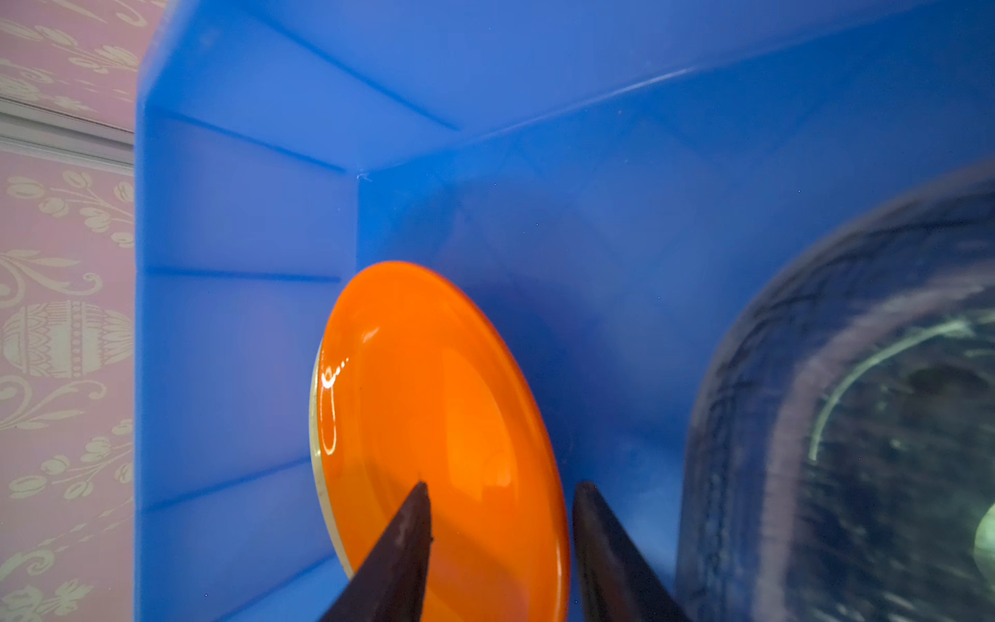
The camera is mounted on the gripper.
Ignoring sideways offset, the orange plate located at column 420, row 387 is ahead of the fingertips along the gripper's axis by 60 mm.
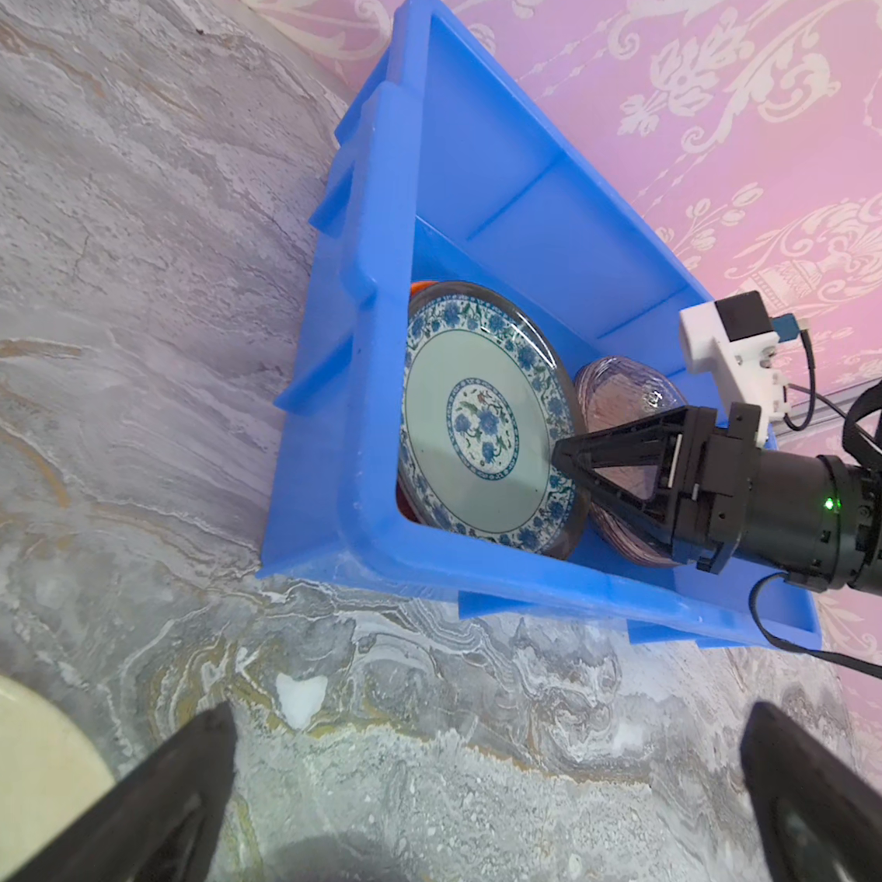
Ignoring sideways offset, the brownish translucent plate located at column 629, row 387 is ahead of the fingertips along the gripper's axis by 310 mm.
